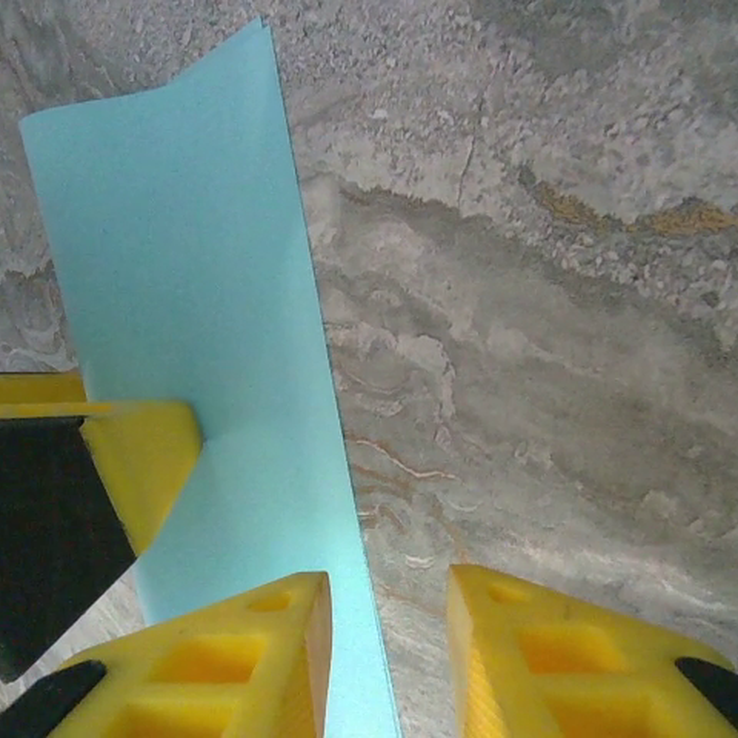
How much left-right adjustment before the fingers are lined up with the light cyan-blue paper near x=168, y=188, in centimeters? Positive means left. +6.1
Range to the light cyan-blue paper, in centimeters? 16.8
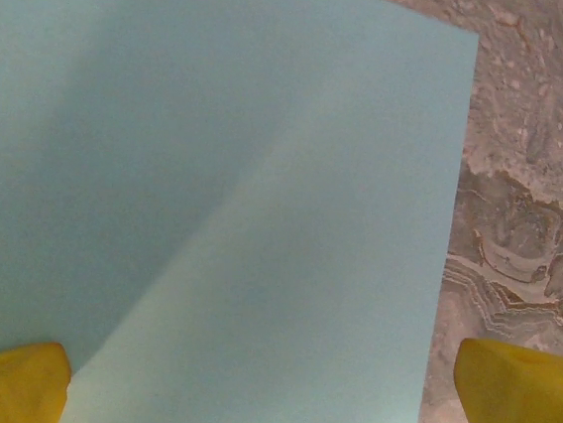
How much left-right adjustment before the fingers are lined up with the light cyan-blue paper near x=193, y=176, in centimeters? Count left as positive. +1.7
Range to the light cyan-blue paper, in centimeters? 10.0
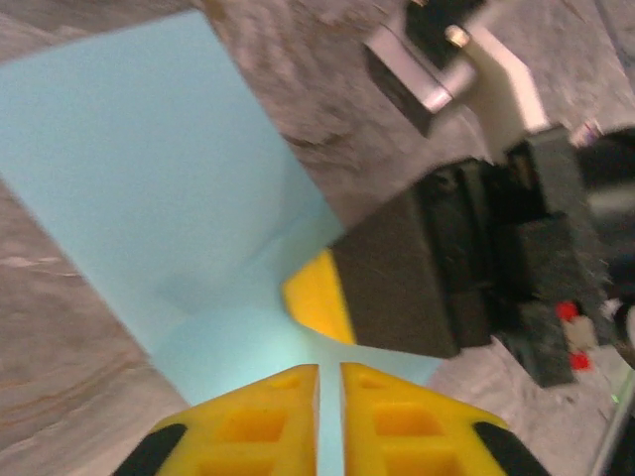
How much left-right adjustment before the fingers are lined up with the light cyan-blue paper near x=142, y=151, in centimeters? Count left as positive. +7.0
Range to the light cyan-blue paper, in centimeters? 14.6
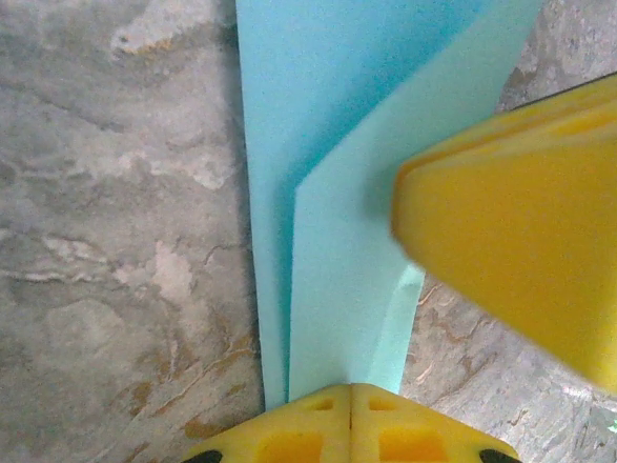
How much left-right adjustment before the fingers are lined up with the light cyan-blue paper sheet near x=321, y=62, in centimeters? Use signs: + is left. +0.5
Range to the light cyan-blue paper sheet near x=321, y=62, in centimeters? 7.5
